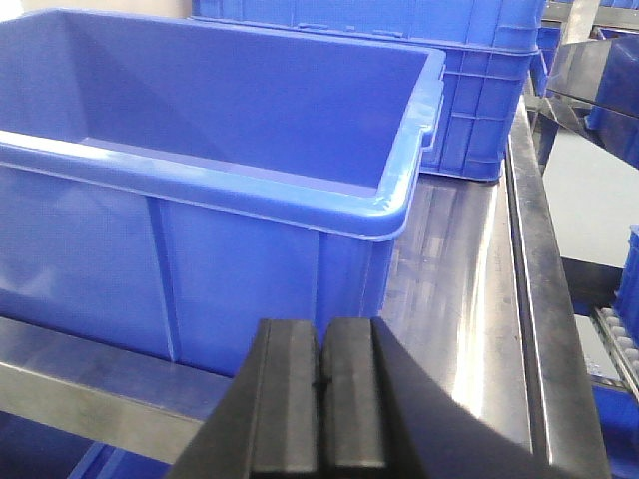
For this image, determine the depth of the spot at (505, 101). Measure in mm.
583 millimetres
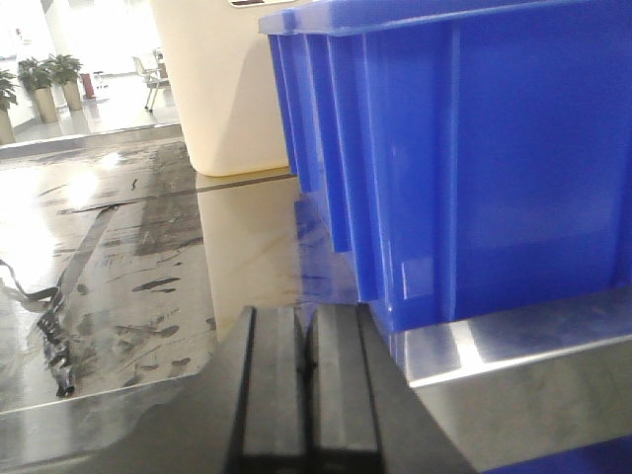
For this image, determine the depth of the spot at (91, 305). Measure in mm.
334 millimetres
